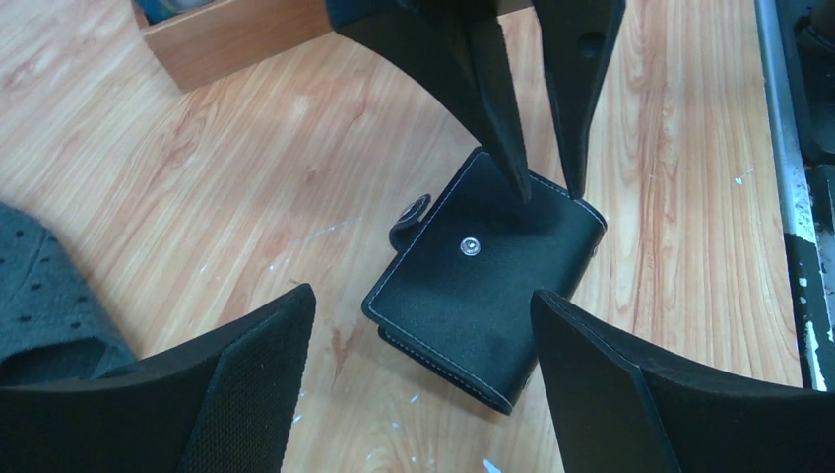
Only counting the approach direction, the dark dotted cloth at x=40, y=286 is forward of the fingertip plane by 1.3 in.
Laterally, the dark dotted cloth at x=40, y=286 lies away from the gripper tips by 7.7 in to the left.
